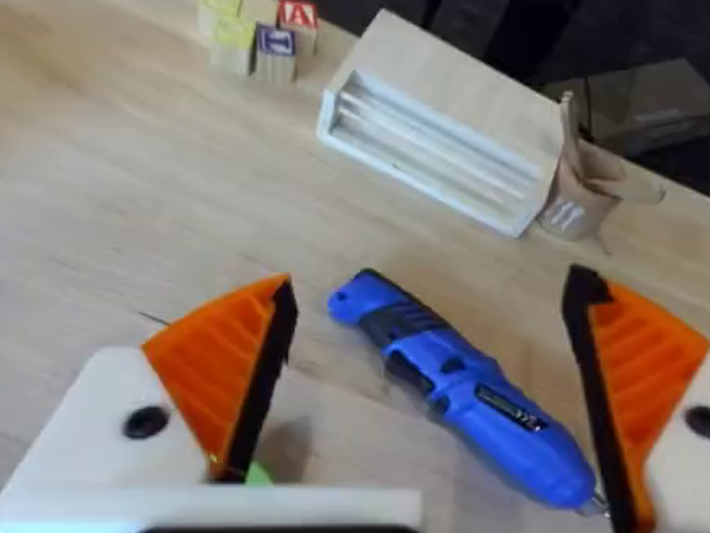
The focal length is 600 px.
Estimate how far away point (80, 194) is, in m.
0.414
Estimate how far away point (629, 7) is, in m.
2.585
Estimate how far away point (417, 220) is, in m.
0.485
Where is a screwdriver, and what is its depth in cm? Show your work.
Pixel: (464, 385)
Edge pixels: (350, 281), (593, 513)
Size in pixels = √((593 − 350)² + (513 − 281)²) = 336 px
Actual size ≈ 22.4 cm
Depth = focal length × actual size / size in pixels = 600 × 22.4 / 336 = 40.0 cm
